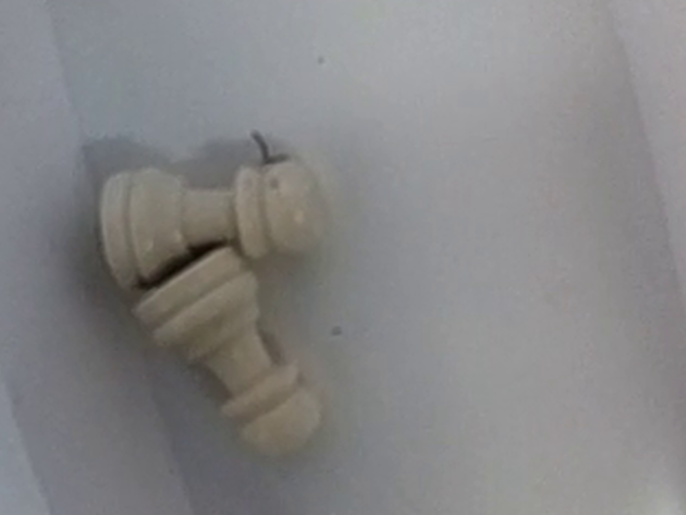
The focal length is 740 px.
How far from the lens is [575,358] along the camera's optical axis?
95mm

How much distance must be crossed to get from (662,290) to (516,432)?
0.091ft

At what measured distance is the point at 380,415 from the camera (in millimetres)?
101

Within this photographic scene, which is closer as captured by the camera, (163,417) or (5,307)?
(5,307)

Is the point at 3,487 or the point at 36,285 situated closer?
the point at 36,285

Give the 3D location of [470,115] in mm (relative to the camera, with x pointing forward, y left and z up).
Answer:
(95, -17, 19)

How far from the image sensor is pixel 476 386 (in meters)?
0.098

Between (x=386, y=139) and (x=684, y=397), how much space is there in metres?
0.053

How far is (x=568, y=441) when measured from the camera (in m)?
0.096

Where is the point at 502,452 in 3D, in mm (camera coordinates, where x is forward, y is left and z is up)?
(98, -22, -27)

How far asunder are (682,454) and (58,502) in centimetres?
8.2

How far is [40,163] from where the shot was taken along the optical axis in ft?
0.315

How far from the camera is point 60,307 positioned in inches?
3.63

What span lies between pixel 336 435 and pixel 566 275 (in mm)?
39

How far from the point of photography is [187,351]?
0.304 feet

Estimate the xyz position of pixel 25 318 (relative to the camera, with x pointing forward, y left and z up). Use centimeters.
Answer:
(8.4, 3.9, -0.7)

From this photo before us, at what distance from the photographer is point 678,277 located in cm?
9.0

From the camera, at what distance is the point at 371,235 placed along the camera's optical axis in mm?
99

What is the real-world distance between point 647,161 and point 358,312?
0.044 meters
